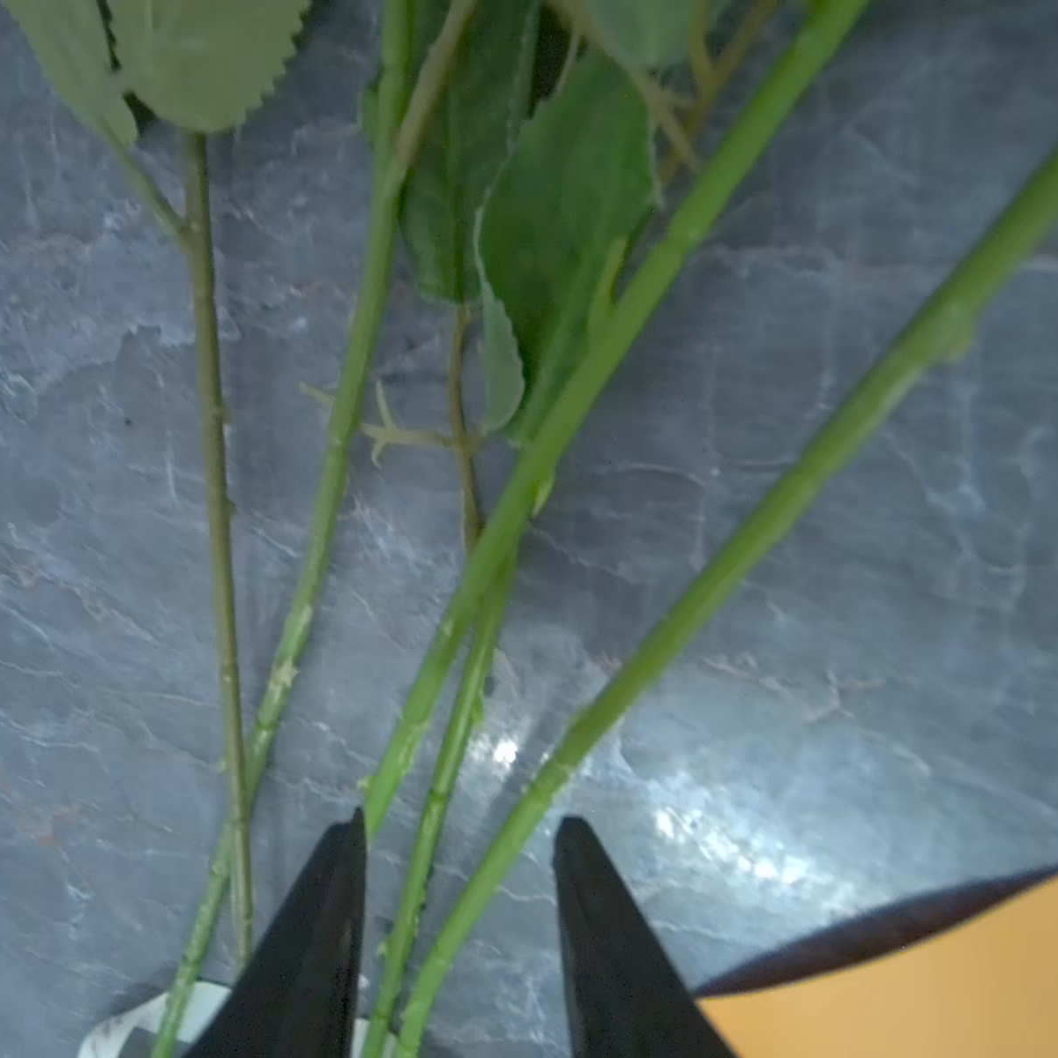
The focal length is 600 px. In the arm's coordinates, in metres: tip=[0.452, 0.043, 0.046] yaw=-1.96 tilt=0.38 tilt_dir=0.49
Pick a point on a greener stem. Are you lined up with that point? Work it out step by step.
Greener stem: at (931, 339)
Spot straight below the gripper: (486, 739)
Error right in the image ≈ 0.066 m
Error up in the image ≈ 0.076 m
Image right, in the arm's axes = (cos(yaw), sin(yaw)) = (cos(-1.96), sin(-1.96)) = (-0.379, -0.925)
Image up, in the arm's axes = (-sin(yaw), cos(yaw)) = (0.925, -0.379)
Move = error right · image right + error up · image up = 0.066 · (-0.379, -0.925) + 0.076 · (0.925, -0.379) = (0.045, -0.090) m
Goal = tip + move = (0.452, 0.043) + (0.045, -0.090) = (0.497, -0.047) m
Length of the move = √(0.045² + (-0.090)²) = 0.101 m
Lined up (within 0.02 m)? 0.101 ≥ 0.02, so no
